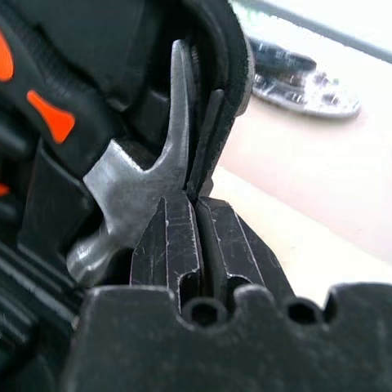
Which one is closer to the lens, the hammer at (x=140, y=187) or the spot at pixel (x=390, y=178), in this image?
[1] the hammer at (x=140, y=187)
[2] the spot at pixel (x=390, y=178)
1

how far away is the spot at pixel (x=206, y=314) from the camera in this shot
[1] 136 millimeters
[2] 31 millimeters
[3] 64 millimeters
[4] 286 millimeters
3

Tell me the distance from the viewpoint to the spot at pixel (x=324, y=18).
[1] 361 millimeters
[2] 624 millimeters
[3] 209 millimeters
2

distance from camera to the spot at pixel (x=183, y=169)?
[1] 66 millimeters
[2] 106 millimeters
2

What's the depth of the spot at pixel (x=209, y=200) in this frame?
[1] 102 millimeters
[2] 58 millimeters
1

